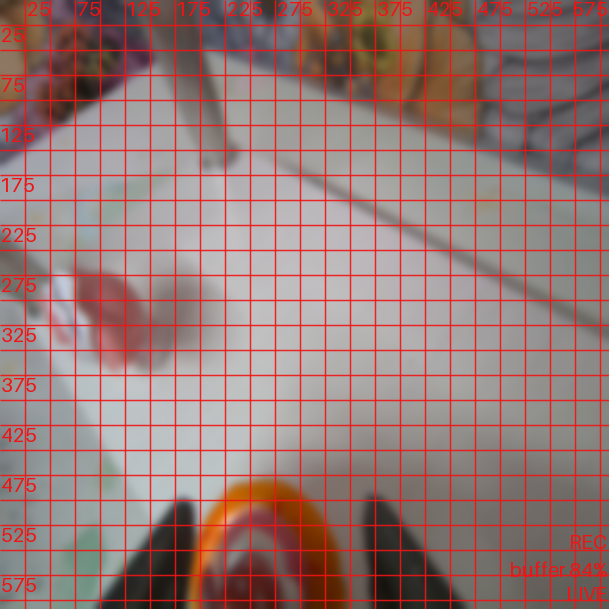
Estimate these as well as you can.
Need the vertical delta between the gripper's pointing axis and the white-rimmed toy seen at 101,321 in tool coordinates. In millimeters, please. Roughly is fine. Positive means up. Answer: 20
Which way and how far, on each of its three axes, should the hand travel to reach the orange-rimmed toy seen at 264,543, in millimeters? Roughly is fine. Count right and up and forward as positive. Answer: -3, -8, -2
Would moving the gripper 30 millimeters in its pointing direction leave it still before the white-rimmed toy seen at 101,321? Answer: Yes.
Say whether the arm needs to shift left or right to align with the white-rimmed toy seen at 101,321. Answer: left
